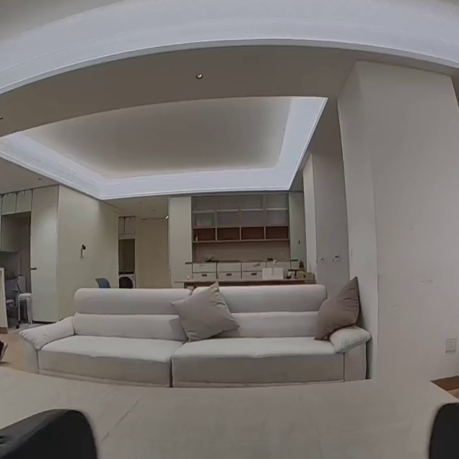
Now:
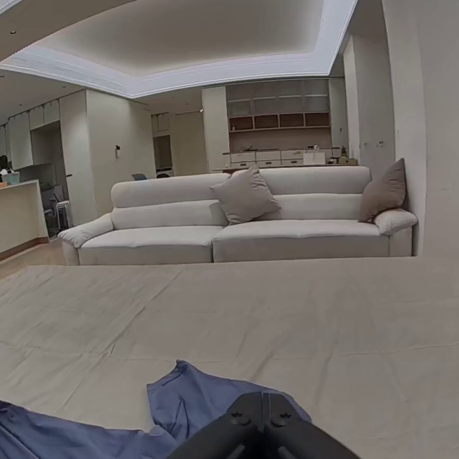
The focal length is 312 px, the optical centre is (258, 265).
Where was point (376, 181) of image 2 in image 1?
[331, 300]
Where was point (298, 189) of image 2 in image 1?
[256, 307]
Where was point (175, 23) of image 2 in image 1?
[149, 133]
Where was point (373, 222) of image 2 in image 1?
[328, 340]
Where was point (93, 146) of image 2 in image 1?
[60, 243]
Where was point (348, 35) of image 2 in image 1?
[308, 153]
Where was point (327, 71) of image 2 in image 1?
[287, 186]
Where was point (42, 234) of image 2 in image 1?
[2, 323]
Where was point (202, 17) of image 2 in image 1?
[174, 130]
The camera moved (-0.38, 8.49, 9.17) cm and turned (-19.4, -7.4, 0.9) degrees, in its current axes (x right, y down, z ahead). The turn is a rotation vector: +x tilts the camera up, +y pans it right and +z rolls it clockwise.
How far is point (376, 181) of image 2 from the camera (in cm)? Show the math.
Match in image 1: (331, 300)
Lens distortion: too large to triangulate
Estimated depth ≈ 204.5 cm
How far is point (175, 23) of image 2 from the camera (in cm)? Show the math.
Match in image 1: (149, 133)
Lens distortion: too large to triangulate
Estimated depth ≈ 296.5 cm
